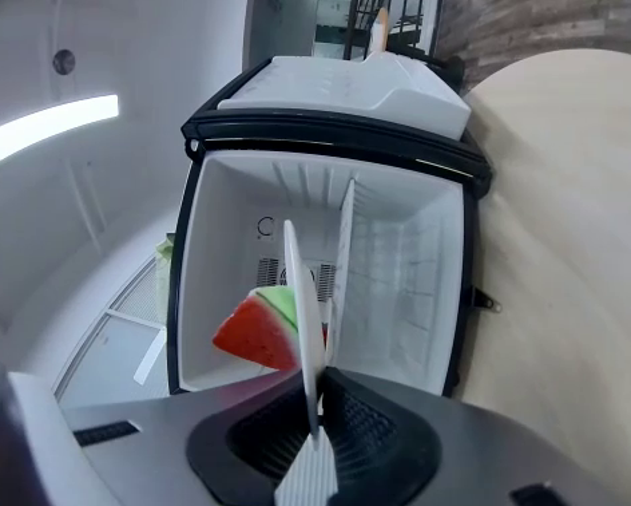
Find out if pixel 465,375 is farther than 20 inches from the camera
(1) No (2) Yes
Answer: (1) No
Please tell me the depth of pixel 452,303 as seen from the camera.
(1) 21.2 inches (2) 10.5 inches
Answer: (2) 10.5 inches
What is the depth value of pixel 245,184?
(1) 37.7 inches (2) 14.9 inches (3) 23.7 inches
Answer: (2) 14.9 inches
